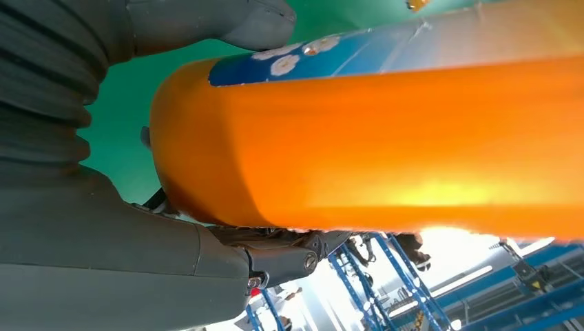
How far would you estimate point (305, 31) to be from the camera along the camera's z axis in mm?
338
